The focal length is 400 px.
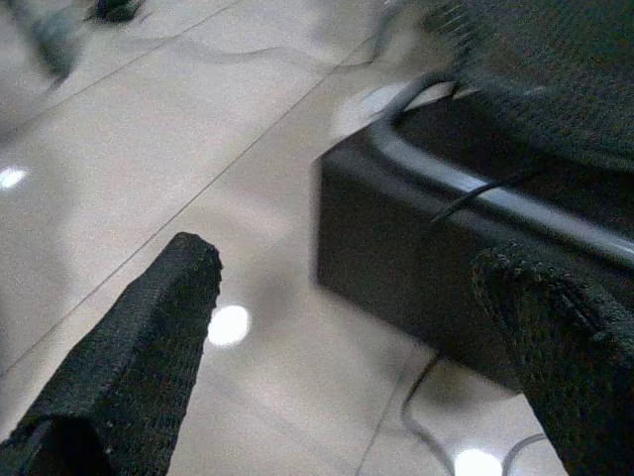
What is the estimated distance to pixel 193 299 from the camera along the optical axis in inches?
3.34

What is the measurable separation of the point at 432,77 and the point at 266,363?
1.746 ft

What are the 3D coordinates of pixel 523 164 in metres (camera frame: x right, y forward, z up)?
(0.246, 0.481, 0.087)

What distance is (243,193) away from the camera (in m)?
0.93

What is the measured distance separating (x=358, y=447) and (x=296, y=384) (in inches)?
5.31

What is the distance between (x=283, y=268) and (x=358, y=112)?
524 millimetres

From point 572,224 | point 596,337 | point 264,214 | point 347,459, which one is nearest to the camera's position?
point 596,337

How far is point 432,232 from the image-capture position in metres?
0.49

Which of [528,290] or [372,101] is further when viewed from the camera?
[372,101]

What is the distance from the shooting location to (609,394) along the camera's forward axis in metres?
0.06

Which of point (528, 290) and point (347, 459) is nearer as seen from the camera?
point (528, 290)

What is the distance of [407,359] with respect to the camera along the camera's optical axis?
0.70 metres

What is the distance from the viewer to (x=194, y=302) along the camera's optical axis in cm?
8.5

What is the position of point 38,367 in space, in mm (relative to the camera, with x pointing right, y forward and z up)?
(-471, 685, -220)

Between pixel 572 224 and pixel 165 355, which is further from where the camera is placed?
pixel 572 224

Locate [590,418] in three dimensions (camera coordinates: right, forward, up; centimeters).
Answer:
(4.5, 6.6, -3.0)

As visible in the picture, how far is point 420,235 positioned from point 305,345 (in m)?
0.32

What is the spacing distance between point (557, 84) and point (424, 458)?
532mm

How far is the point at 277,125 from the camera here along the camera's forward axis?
108.5cm

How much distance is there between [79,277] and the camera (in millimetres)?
794

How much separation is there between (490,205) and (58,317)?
751 millimetres

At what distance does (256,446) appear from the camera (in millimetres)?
614

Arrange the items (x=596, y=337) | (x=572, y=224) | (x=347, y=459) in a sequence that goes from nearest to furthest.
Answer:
(x=596, y=337) → (x=572, y=224) → (x=347, y=459)
